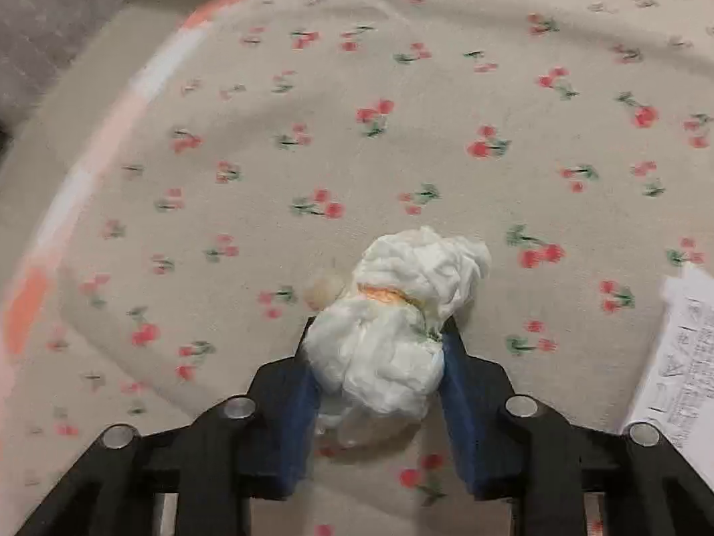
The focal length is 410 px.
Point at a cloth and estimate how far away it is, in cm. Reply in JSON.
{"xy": [375, 355], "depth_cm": 9.7}
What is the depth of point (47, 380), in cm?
14.7
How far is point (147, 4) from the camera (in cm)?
80.5
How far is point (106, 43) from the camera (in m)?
0.781
